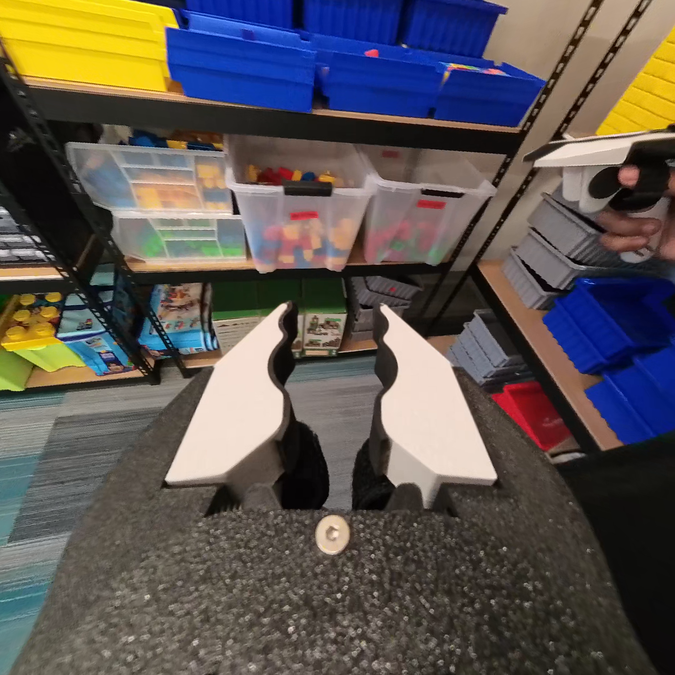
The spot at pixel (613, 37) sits 1.12 m from the camera.
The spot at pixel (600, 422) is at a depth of 0.86 m.
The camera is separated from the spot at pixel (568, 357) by 1.00 m.
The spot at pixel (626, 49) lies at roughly 1.10 m from the camera.
